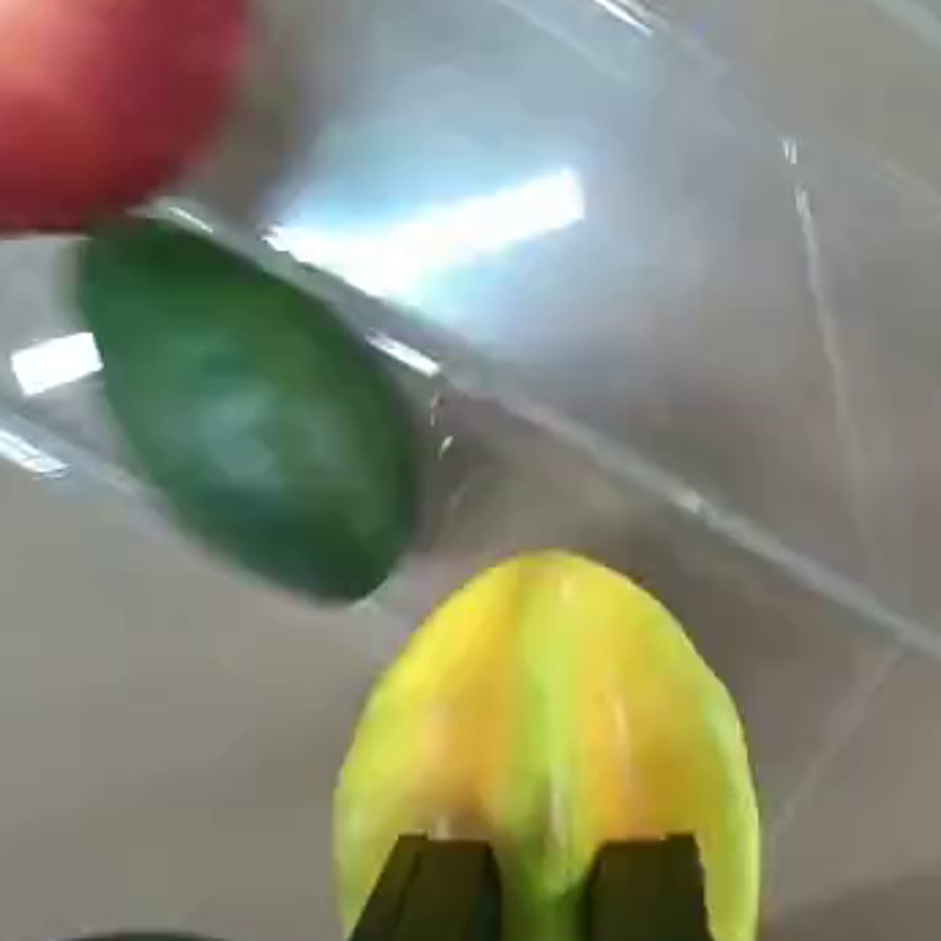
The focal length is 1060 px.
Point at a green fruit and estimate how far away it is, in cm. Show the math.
Pixel: (252, 437)
Edges: (79, 251), (401, 554)
Size in pixels = sqrt((401 - 79)^2 + (554 - 251)^2) = 442 px
Real size ≈ 9.5 cm
Distance from the camera = focal length * real size / size in pixels = 1060 * 9.5 / 442 = 22.8 cm
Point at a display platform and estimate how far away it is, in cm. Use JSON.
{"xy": [879, 355], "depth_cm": 30.5}
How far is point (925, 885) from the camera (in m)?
0.347
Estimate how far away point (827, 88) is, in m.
0.287
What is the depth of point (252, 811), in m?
0.325
